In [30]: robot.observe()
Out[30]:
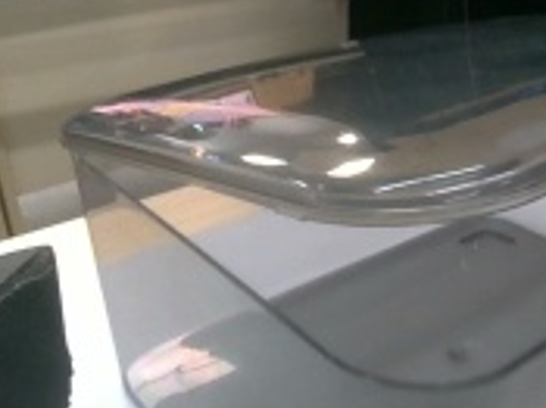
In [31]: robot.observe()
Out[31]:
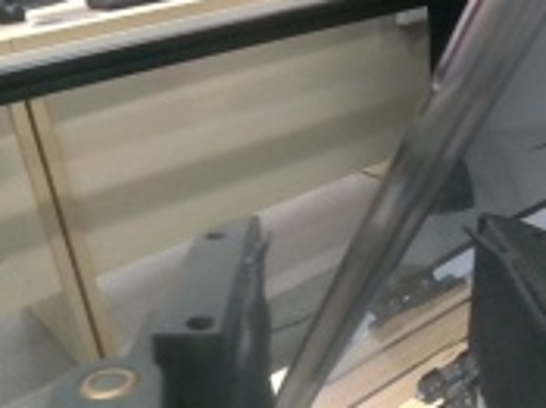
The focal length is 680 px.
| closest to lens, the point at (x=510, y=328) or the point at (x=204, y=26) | The point at (x=510, y=328). |
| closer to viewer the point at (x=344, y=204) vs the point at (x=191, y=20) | The point at (x=191, y=20). |
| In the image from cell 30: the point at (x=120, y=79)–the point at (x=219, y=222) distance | 1307 millimetres. |
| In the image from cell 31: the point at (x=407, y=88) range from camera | 1718 millimetres. |
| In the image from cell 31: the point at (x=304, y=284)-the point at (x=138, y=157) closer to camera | The point at (x=138, y=157). |
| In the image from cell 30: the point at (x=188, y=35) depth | 1574 millimetres. |
